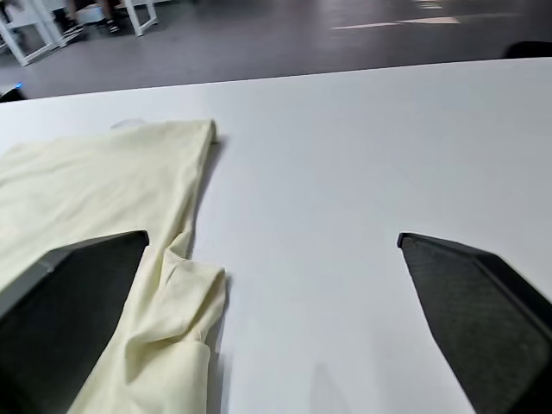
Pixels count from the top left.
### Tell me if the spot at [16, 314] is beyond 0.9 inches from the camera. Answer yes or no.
yes

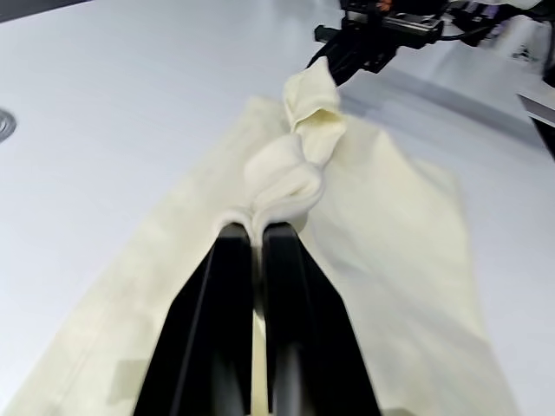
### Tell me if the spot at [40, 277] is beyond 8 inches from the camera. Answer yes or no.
no

